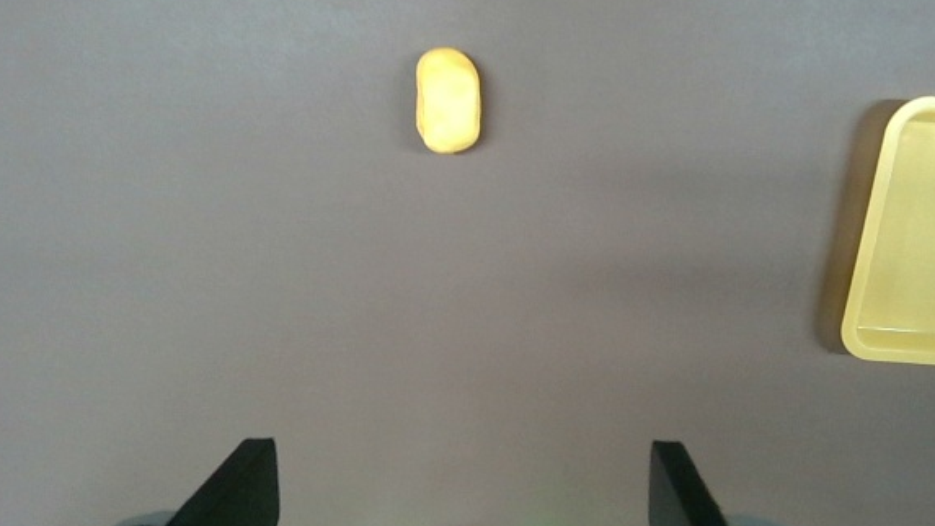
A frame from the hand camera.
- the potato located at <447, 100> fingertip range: 433 millimetres.
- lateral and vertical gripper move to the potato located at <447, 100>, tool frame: Left: 40 millimetres, then up: 152 millimetres.
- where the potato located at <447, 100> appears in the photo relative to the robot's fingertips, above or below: Above.
